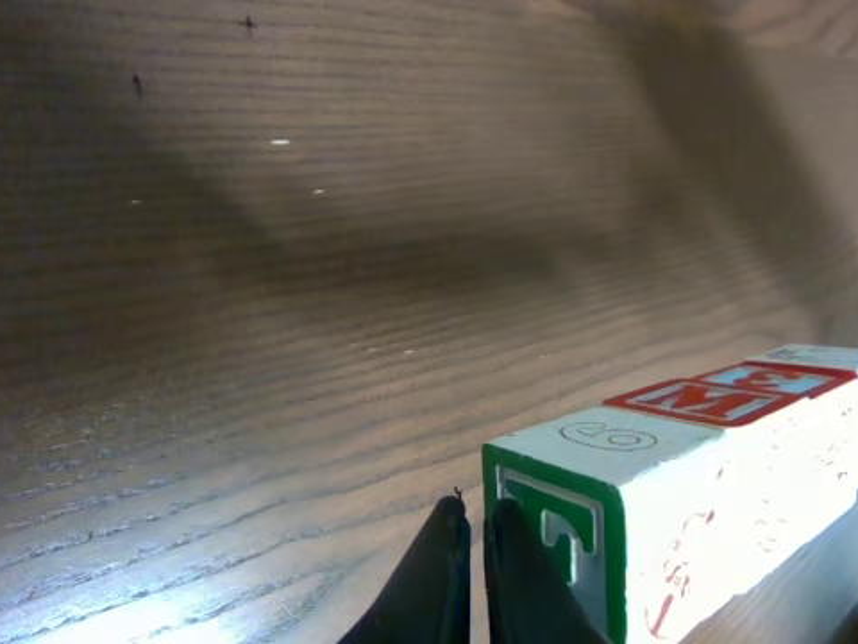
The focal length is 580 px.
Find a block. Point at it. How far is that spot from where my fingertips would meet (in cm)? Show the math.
Where the fingertips would meet: pixel (474, 528), depth: about 9.5 cm
Block: pixel (683, 482), depth: about 8.7 cm
Forward = object depth - fingertip depth = 8.7 - 9.5 = -0.8 cm
Right of the fingertips: about 3.2 cm
Down from the fingertips: about -1.0 cm
Distance = sqrt(forward^2 + right^2 + down^2) = sqrt((-0.8)^2 + 3.2^2 + (-1.0)^2) = 3.4 cm
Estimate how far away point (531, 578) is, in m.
0.07
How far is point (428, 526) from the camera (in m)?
0.08
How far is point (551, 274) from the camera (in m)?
0.24
